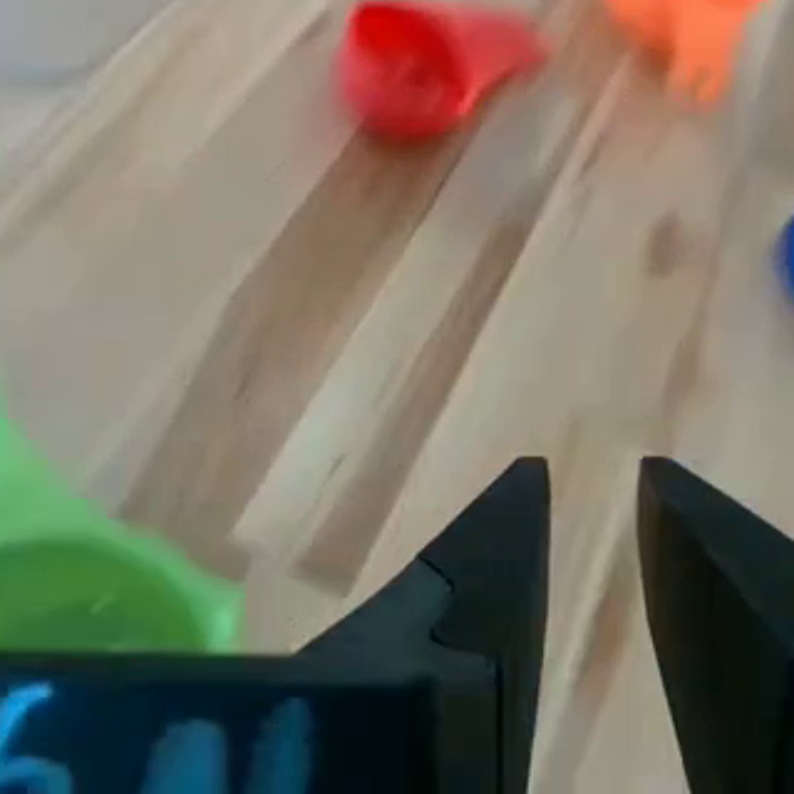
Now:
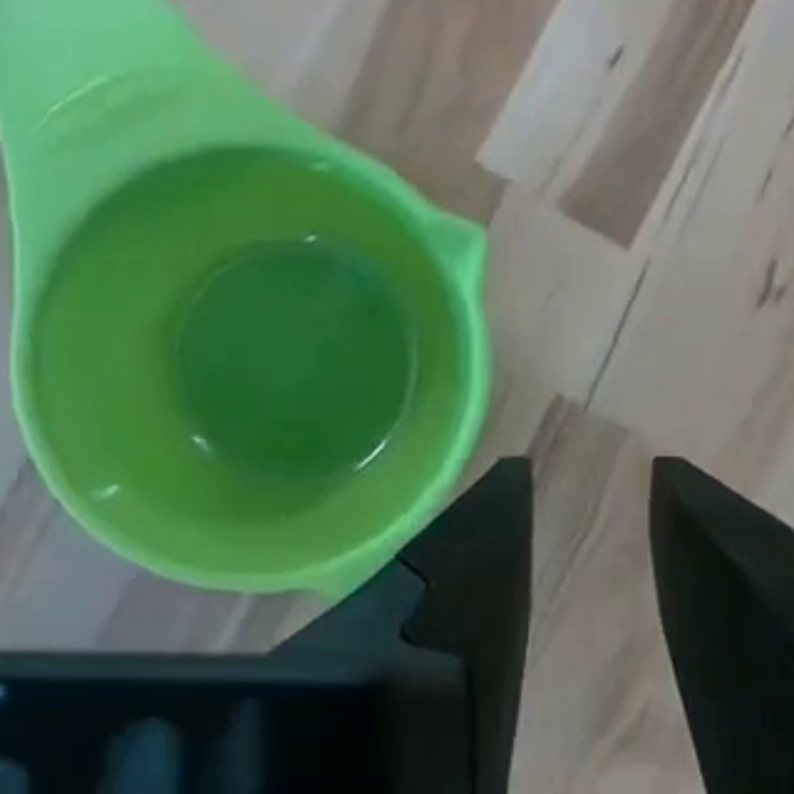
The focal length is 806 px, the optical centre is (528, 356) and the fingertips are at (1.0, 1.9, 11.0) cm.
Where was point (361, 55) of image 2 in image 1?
[145, 463]
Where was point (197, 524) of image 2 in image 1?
out of view
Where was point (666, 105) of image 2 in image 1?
[373, 494]
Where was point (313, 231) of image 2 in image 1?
[100, 603]
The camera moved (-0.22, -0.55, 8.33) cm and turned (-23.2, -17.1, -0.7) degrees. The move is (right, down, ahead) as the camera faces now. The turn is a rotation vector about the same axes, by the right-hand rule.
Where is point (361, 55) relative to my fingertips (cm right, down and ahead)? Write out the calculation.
Match in image 1: (145, 463)
Lens distortion: small
Without the rotation = (145, 463) rotated by (23.2, 17.1, 0.7) degrees = (407, 130)
Disparity in y = 130 - 55 = 75 px
Pixels from centre = 130 - 356 = -226 px
Depth = (focal length × move down - pixels from centre × move ahead) / disparity = (806 × (-0.55) - (-226) × 8.33) / 75 = (-443.3 - (-1882.58)) / 75 = 1439.28 / 75 = 19.2 cm
Right of the camera = (x - centre x) × depth / focal length = (361 - 528) × 19.2 / 806 = -4.0 cm
Down from the camera = (y - centre y) × depth / focal length = (55 - 356) × 19.2 / 806 = -7.2 cm
From the fingertips = (right, down, depth) - fingertips = (-4.0, -7.2, 19.2) - (1.0, 1.9, 11.0) = (-5.0, -9.1, 8.2) cm
If I closed now, would that point be between the fingertips? no
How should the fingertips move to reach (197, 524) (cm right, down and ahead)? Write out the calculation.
Match in image 1: out of view, so can't triangulate
Depth by eye ≈ 15.2 cm
Right of the camera = (x - centre x) × depth / focal length = (197 - 528) × 15.2 / 806 = -6.2 cm
Down from the camera = (y - centre y) × depth / focal length = (524 - 356) × 15.2 / 806 = 3.2 cm
From the fingertips = (right, down, depth) - fingertips = (-6.2, 3.2, 15.2) - (1.0, 1.9, 11.0) = (-7.2, 1.3, 4.2) cm
If I closed now, would that point be between the fingertips? no
